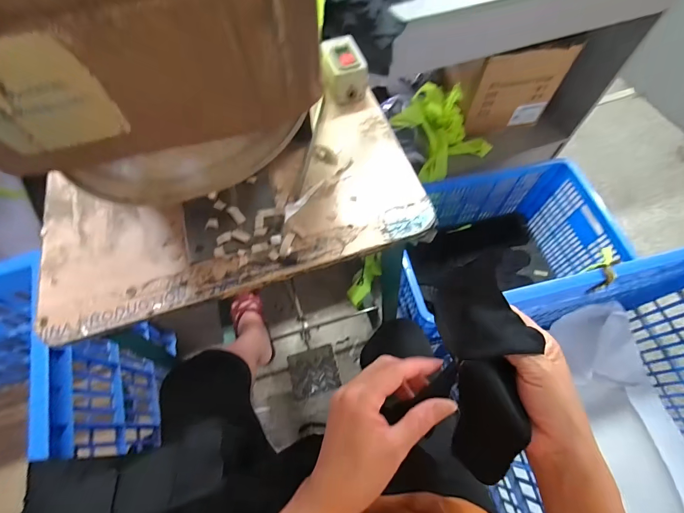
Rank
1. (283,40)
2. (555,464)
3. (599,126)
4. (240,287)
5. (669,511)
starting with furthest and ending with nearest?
(599,126)
(669,511)
(240,287)
(555,464)
(283,40)

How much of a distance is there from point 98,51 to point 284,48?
95 mm

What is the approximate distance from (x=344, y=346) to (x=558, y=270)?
75.5cm

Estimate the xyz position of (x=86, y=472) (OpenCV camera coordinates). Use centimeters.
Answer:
(-33.6, 28.4, 43.8)

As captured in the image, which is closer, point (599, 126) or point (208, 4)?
point (208, 4)

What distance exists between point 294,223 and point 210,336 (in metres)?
0.771

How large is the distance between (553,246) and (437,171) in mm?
462

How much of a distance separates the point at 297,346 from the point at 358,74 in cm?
83.2

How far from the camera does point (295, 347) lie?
3.528 feet

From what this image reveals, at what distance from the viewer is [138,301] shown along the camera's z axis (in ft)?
1.249

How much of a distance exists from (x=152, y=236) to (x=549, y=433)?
0.467m

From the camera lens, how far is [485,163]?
1.253 metres

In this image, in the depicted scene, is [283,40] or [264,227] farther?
[264,227]

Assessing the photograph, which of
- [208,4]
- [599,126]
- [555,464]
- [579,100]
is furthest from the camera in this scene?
[599,126]

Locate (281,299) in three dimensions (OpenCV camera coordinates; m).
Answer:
(-0.204, 0.146, 1.129)

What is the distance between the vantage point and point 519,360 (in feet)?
0.915

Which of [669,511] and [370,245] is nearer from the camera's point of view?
[370,245]

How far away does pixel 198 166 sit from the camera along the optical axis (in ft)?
0.774

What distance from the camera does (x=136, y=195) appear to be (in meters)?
0.238

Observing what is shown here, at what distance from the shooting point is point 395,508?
0.387 meters

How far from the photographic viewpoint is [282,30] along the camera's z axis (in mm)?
186

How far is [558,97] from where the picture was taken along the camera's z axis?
1.064 metres

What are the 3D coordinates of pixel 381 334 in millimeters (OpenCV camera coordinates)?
(78, 154, 656)
